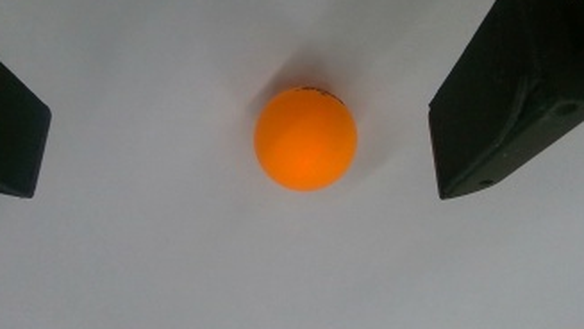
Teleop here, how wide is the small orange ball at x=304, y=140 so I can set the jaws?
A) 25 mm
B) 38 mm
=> B
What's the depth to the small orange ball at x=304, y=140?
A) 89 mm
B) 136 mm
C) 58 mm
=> B
